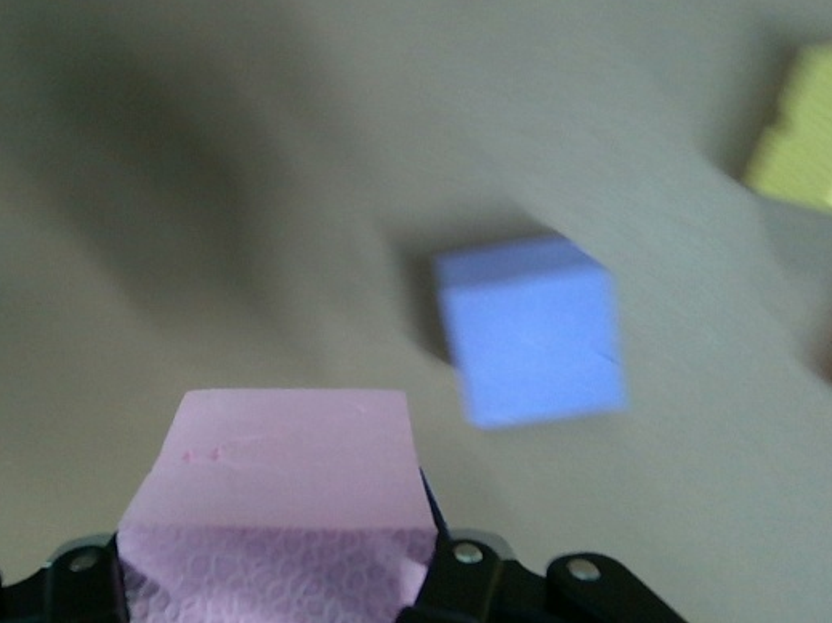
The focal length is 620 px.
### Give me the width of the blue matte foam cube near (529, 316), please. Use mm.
Looks like 61 mm.

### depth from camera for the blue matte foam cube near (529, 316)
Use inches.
Looks like 9.2 in.

